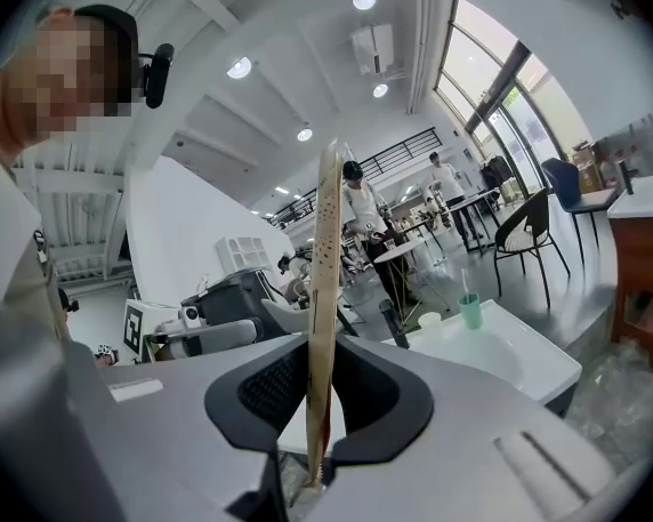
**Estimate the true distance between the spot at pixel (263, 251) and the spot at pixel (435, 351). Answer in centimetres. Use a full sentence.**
distance from the spot at pixel (263, 251) to the spot at pixel (435, 351) is roughly 347.5 centimetres

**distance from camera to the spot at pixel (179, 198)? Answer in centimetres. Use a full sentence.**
The camera sees the spot at pixel (179, 198) at a depth of 215.7 centimetres.

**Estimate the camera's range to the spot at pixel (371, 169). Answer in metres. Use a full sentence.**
From the viewpoint of this photo, the spot at pixel (371, 169) is 5.569 metres away.

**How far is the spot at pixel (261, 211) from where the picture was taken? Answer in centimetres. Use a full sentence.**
Along the camera's viewing axis, the spot at pixel (261, 211) is 715.9 centimetres out.

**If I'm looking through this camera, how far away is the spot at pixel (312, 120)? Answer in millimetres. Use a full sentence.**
Measured from the camera, the spot at pixel (312, 120) is 5160 millimetres away.

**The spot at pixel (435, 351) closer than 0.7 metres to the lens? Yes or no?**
Yes

